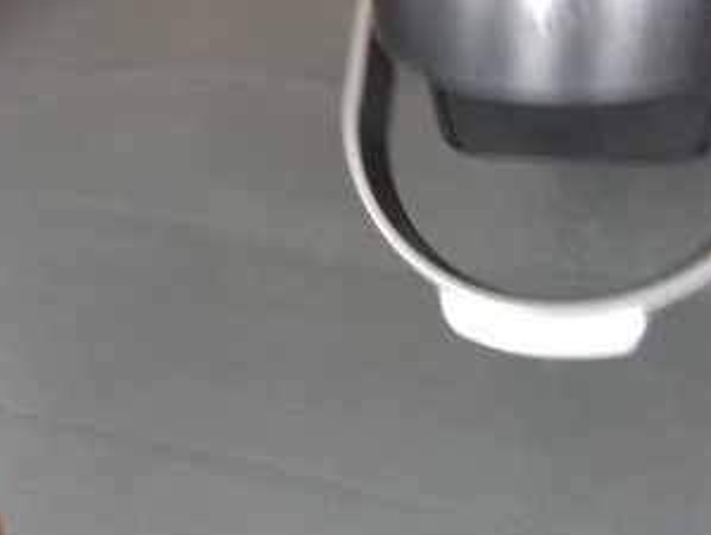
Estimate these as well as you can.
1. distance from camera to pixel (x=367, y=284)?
Close to 45.1cm.
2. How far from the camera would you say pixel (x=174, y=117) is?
About 53.1cm.
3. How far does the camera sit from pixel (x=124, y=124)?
Roughly 54.0cm from the viewpoint.
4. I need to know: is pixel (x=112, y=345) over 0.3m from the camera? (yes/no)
yes
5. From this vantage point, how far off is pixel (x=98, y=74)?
It's roughly 57.2cm from the lens.
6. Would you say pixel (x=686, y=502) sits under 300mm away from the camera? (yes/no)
no
